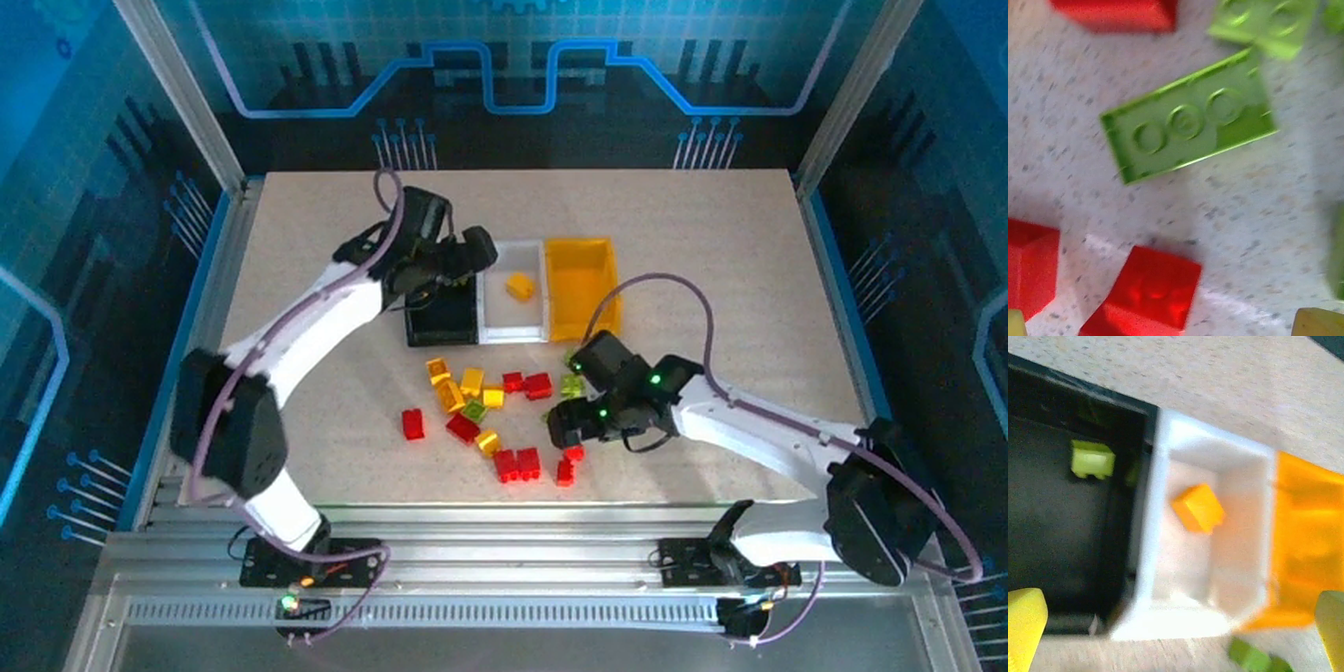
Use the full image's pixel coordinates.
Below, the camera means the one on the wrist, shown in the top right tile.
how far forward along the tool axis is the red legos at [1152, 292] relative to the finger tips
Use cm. about 3.8 centimetres
